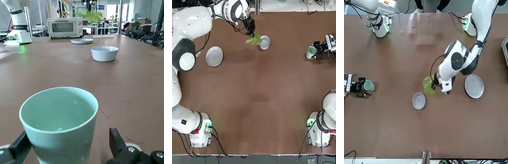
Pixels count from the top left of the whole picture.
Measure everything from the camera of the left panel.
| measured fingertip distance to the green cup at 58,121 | 20 millimetres |
